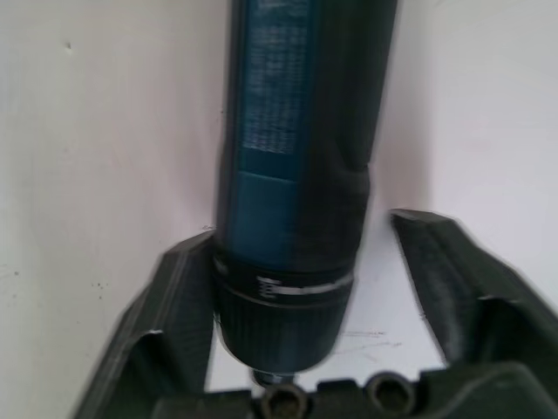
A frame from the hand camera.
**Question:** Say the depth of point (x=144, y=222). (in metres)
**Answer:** Approx. 0.111 metres.

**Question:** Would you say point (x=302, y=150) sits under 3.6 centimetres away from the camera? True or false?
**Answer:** False.

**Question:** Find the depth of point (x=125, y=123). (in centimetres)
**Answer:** Approx. 10.1 centimetres.

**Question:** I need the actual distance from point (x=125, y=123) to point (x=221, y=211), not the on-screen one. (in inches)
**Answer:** Approx. 1.9 inches.

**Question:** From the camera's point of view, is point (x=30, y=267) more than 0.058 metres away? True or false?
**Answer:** True.

